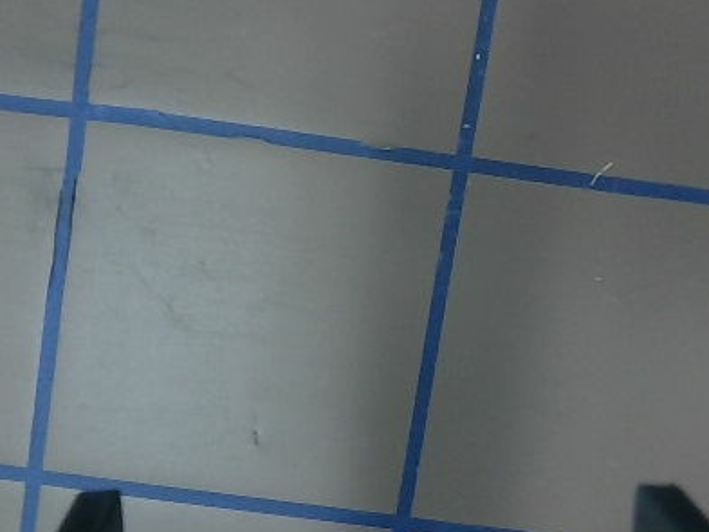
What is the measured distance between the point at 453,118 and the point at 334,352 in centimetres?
16.8

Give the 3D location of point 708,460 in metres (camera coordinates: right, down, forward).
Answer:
(0.232, 0.127, 0.573)

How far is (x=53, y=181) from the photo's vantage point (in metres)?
0.511

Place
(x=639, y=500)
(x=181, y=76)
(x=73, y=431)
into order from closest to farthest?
(x=639, y=500), (x=181, y=76), (x=73, y=431)

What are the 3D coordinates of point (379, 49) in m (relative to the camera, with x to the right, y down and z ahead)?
(0.016, -0.134, 0.511)

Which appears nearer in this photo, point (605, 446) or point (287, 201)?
point (287, 201)

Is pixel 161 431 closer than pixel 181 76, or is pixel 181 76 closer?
pixel 181 76

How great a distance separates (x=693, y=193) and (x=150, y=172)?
0.345 m

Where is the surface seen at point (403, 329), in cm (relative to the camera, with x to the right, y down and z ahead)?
(3.1, 4.0, 54.3)

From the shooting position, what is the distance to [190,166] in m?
0.515

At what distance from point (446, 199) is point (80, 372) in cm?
25.9

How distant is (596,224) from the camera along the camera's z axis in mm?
540

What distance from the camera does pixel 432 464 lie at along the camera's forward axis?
1.838 feet

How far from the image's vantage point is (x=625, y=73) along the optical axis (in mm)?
525

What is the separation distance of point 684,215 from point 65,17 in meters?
0.408

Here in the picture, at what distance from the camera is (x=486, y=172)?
1.737ft

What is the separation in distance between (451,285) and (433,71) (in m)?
0.137

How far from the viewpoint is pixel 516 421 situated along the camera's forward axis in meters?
0.559

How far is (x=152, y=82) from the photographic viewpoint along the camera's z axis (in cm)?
50.4

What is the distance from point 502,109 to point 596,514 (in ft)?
0.904

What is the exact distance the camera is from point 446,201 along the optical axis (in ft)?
1.742

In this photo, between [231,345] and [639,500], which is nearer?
[639,500]

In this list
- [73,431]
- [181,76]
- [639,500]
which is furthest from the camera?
[73,431]
